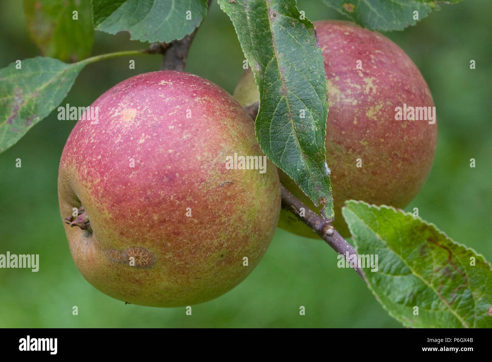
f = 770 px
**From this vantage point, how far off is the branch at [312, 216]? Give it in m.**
Maybe 0.238 meters.

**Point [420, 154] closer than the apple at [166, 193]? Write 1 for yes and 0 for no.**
0

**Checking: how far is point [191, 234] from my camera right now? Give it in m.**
Somewhere near 0.226 meters.

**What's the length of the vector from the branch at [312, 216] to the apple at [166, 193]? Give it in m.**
Close to 0.047 meters.

